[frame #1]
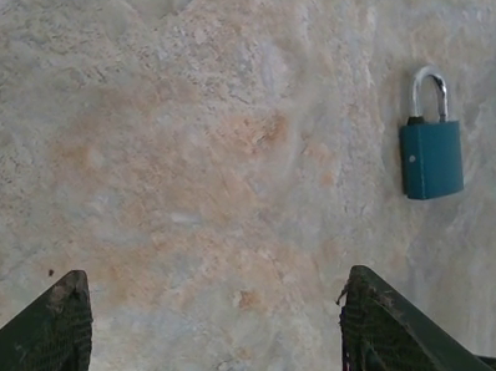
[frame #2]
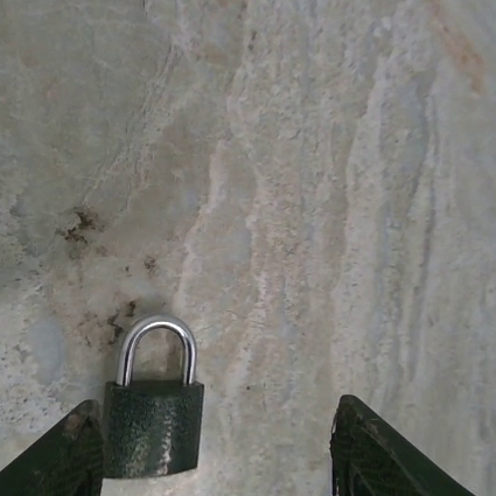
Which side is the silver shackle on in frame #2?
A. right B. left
B. left
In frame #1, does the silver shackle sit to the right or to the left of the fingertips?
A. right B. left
A. right
